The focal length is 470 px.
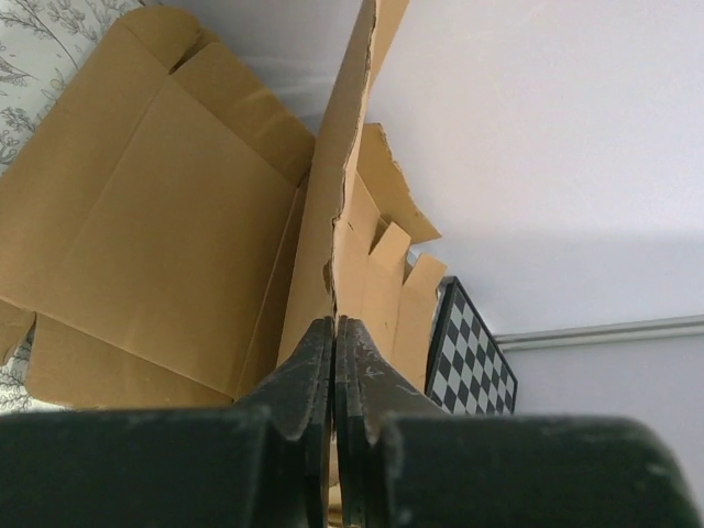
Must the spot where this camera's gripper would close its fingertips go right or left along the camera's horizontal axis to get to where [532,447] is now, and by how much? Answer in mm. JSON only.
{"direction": "right", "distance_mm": 16}

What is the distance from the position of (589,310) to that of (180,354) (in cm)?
75.3

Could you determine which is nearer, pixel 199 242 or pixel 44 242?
pixel 44 242

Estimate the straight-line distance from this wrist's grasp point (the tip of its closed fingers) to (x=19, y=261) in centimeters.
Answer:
27.0

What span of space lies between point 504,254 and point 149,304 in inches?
22.20

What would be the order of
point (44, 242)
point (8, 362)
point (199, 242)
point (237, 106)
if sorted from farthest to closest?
point (237, 106), point (199, 242), point (44, 242), point (8, 362)

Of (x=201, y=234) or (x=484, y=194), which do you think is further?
(x=484, y=194)

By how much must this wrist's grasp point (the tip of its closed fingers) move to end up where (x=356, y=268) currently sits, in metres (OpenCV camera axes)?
(0.010, -0.014, 0.469)

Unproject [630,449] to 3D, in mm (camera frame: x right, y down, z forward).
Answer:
(19, 12, 32)

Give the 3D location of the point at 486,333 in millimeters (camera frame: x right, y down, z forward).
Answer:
(259, 135, 910)

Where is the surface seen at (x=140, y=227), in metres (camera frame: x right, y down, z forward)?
(-0.175, -0.030, 0.387)

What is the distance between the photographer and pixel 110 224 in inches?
14.42

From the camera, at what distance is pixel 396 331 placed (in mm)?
671

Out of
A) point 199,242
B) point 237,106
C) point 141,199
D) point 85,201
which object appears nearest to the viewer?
point 85,201

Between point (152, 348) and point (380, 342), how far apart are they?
1.085 feet

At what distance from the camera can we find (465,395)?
31.03 inches

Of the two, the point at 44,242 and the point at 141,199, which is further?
the point at 141,199

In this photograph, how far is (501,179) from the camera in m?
0.615

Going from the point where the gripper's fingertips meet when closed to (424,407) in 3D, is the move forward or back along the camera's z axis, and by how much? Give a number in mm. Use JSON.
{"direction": "back", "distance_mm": 71}

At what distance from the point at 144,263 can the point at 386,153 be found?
31.0 centimetres

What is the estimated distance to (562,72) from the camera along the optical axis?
468mm

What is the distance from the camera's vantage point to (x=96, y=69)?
1.244 feet

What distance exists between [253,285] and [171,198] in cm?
11.6

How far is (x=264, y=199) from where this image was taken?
1.666 feet

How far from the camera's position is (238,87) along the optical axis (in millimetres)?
491

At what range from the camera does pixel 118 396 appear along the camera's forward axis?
33.5cm

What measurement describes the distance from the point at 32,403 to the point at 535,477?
367mm
